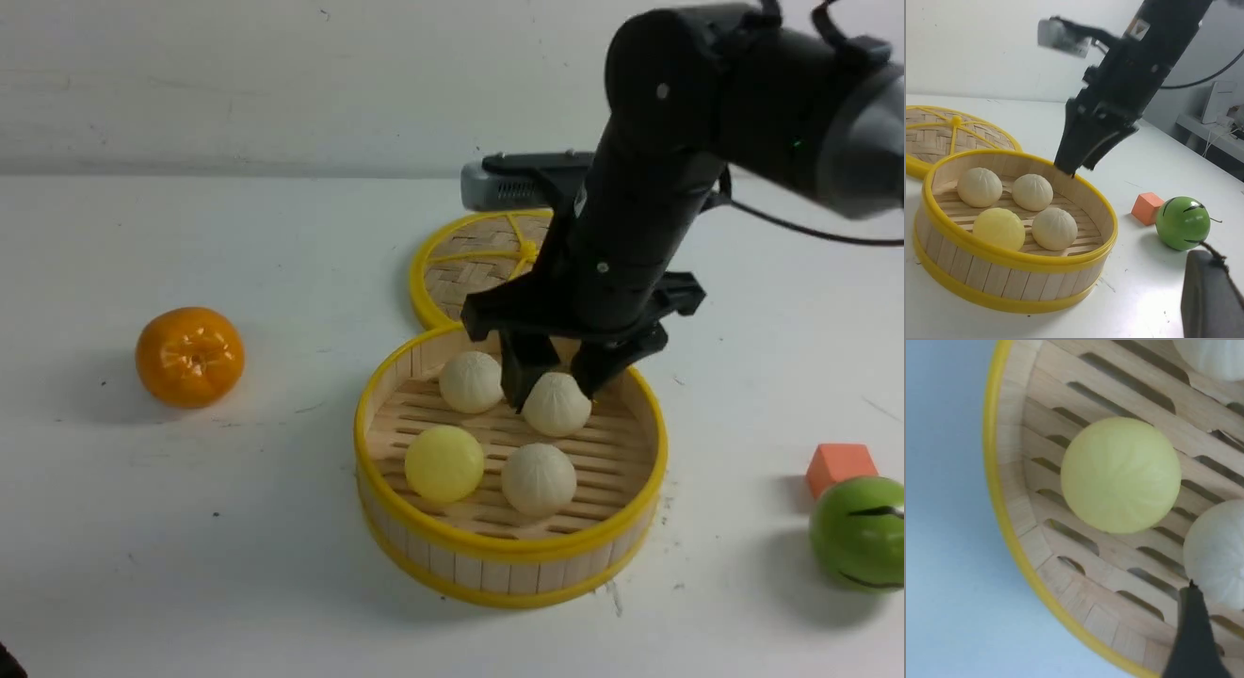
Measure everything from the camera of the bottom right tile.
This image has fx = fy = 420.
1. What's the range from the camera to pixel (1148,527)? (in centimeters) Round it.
22cm
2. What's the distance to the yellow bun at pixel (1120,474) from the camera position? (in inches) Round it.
7in
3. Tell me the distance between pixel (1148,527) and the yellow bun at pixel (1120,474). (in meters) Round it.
0.04m
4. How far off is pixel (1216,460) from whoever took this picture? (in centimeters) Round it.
20cm
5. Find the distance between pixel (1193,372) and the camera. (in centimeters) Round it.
19cm
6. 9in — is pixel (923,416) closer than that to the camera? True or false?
false
